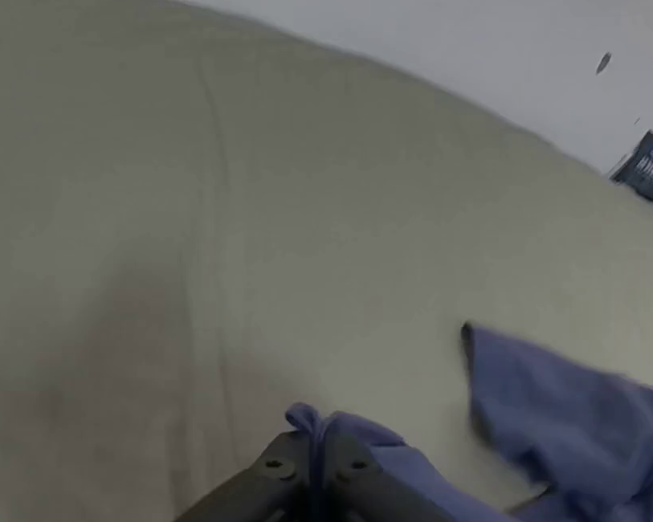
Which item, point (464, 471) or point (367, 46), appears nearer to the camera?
point (464, 471)

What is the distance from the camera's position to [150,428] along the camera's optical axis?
198 millimetres

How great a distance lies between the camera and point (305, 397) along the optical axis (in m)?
0.243

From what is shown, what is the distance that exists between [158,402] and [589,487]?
26.2 cm

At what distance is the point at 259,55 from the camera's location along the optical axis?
0.516 meters

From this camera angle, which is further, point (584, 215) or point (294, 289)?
point (584, 215)

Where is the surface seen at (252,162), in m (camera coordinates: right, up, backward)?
(-0.060, 0.080, -0.361)

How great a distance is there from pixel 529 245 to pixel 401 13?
447 millimetres

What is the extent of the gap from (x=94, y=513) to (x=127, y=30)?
18.99 inches

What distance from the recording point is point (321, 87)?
51.7 cm

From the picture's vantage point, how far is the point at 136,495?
0.574 ft

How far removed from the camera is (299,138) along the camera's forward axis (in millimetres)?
416

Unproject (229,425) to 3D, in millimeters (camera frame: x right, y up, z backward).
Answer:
(-48, -82, -216)

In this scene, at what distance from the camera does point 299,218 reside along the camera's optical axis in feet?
1.111

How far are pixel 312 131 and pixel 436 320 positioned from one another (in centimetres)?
22.3

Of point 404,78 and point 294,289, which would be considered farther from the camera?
point 404,78

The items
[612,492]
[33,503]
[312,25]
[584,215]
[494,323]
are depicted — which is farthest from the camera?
[312,25]

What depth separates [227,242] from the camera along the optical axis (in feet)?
0.966

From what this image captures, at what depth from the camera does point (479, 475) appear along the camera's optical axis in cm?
25.1

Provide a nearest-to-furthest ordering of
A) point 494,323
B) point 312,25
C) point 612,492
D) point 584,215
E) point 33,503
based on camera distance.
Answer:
point 33,503
point 612,492
point 494,323
point 584,215
point 312,25

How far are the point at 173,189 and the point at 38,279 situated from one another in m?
0.118

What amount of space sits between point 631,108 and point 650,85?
0.067 m

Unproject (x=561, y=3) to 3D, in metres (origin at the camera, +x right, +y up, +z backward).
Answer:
(0.413, 0.444, -0.647)
